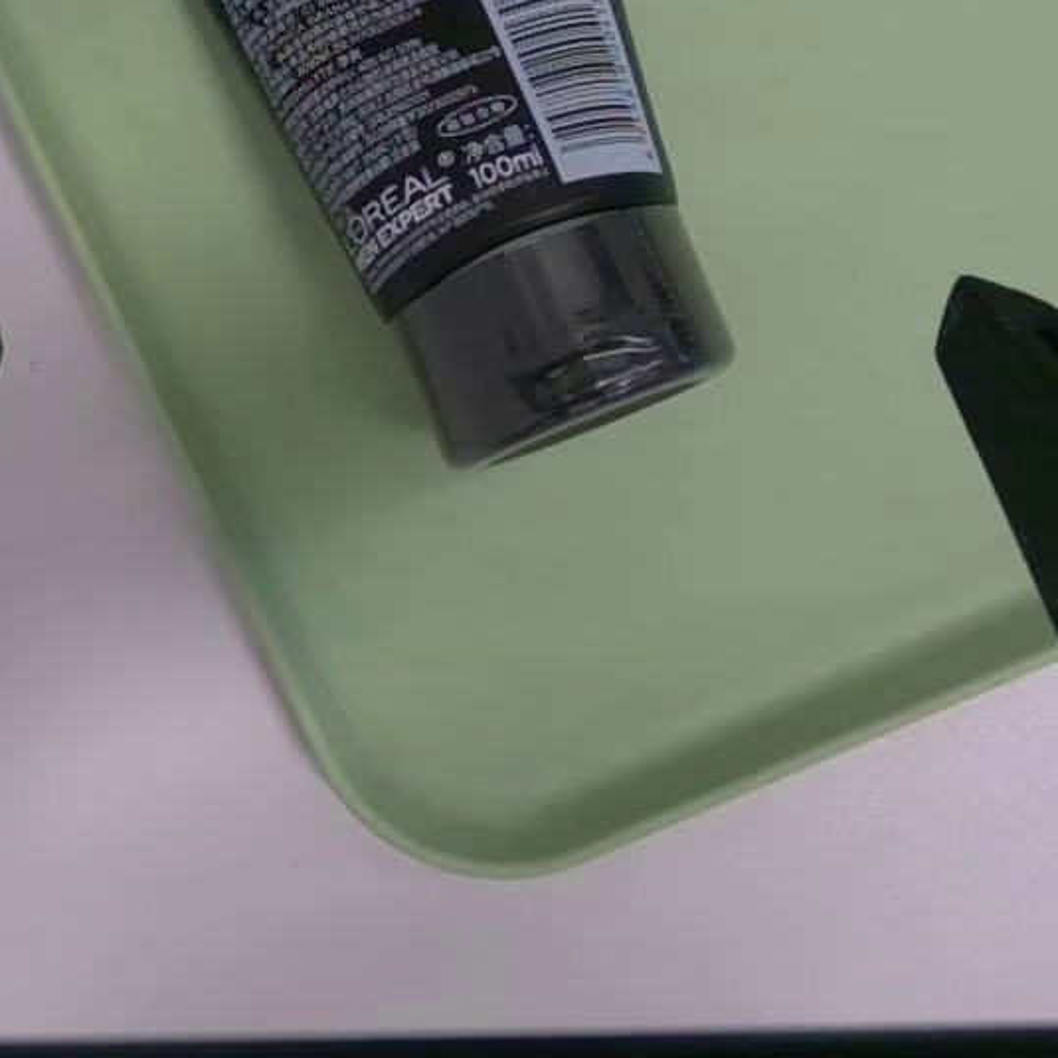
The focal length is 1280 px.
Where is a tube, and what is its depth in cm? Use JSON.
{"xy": [420, 10], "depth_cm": 19.5}
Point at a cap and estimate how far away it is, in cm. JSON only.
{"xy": [564, 335], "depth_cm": 18.2}
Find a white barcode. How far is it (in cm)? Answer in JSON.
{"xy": [570, 72], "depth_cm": 18.8}
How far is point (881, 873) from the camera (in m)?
0.231
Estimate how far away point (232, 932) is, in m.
0.242
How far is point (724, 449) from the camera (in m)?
0.227
